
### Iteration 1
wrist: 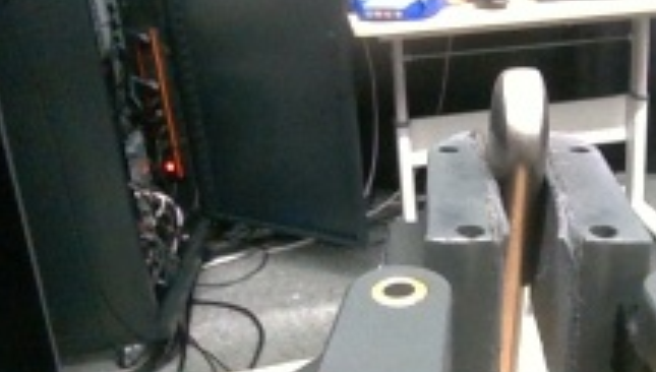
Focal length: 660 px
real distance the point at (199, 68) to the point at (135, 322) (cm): 71
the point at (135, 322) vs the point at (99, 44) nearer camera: point at (99, 44)
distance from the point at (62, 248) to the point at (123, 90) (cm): 50
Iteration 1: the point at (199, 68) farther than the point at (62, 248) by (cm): 41

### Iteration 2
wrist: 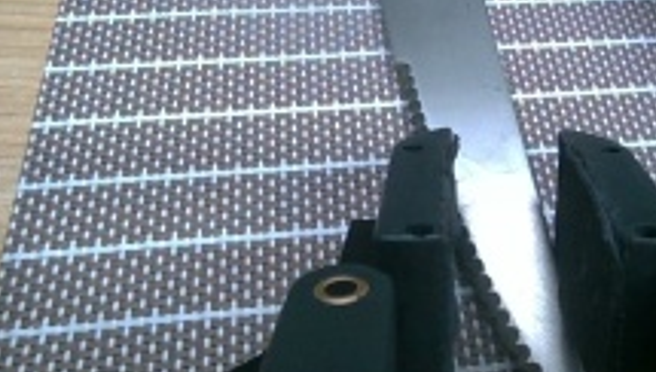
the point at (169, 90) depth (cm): 13
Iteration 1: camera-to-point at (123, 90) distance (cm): 183
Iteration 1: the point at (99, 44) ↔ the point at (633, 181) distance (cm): 152

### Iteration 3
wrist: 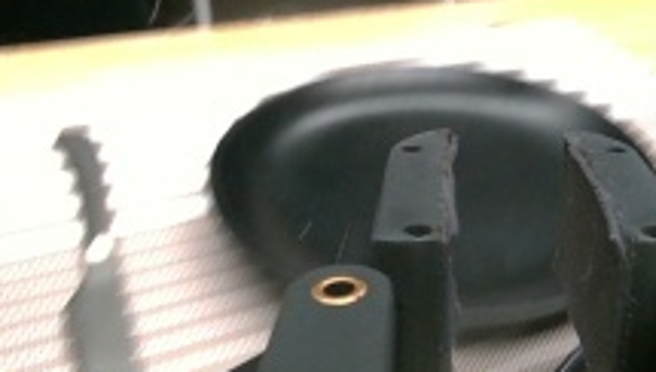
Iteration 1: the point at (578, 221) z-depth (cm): 8
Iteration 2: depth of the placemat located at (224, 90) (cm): 13
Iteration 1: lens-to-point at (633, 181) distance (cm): 194
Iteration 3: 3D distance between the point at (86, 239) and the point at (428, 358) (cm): 26
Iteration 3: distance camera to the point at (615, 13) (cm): 54
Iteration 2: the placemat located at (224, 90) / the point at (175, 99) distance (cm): 1
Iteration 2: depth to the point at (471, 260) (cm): 9
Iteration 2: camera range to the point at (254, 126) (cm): 12
